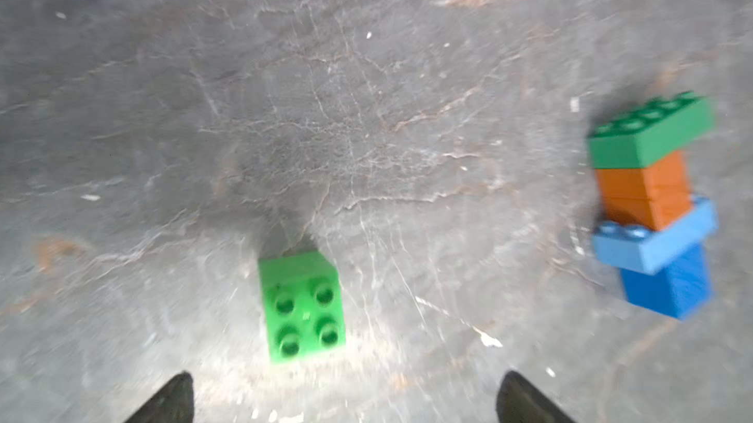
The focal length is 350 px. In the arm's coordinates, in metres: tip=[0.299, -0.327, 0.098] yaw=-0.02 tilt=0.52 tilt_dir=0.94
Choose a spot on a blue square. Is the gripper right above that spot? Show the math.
Blue square: pixel (672, 292)
Spot straight below the gripper: (304, 318)
Offset right in the picture ≈ 0.231 m
Offset up in the picture ≈ -0.014 m (measured in the arm's xy plane; from this camera angle, the point appears above the landing spot)
Picture right, in the arm's axes = (cos(yaw), sin(yaw)) = (cos(-0.02), sin(-0.02)) = (1.000, -0.020)
Picture up, in the arm's axes = (-sin(yaw), cos(yaw)) = (0.020, 1.000)
Move = offset right · picture right + offset up · picture up = 0.231 · (1.000, -0.020) + (-0.014) · (0.020, 1.000) = (0.231, -0.019) m
Target = tip + move = (0.299, -0.327) + (0.231, -0.019) = (0.530, -0.346) m
Distance to move = √(0.231² + (-0.019)²) = 0.232 m
Lined up (within 0.02 m)? 0.232 ≥ 0.02, so no
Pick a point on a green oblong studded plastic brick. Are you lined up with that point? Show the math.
Green oblong studded plastic brick: pixel (634, 141)
Spot straight below the gripper: (304, 318)
Offset right in the picture ≈ 0.197 m
Offset up in the picture ≈ 0.072 m
Picture right, in the arm's axes = (cos(yaw), sin(yaw)) = (cos(-0.02), sin(-0.02)) = (1.000, -0.020)
Picture up, in the arm's axes = (-sin(yaw), cos(yaw)) = (0.020, 1.000)
Move = offset right · picture right + offset up · picture up = 0.197 · (1.000, -0.020) + 0.072 · (0.020, 1.000) = (0.198, 0.068) m
Target = tip + move = (0.299, -0.327) + (0.198, 0.068) = (0.497, -0.259) m
Distance to move = √(0.198² + 0.068²) = 0.209 m
Lined up (within 0.02 m)? 0.209 ≥ 0.02, so no
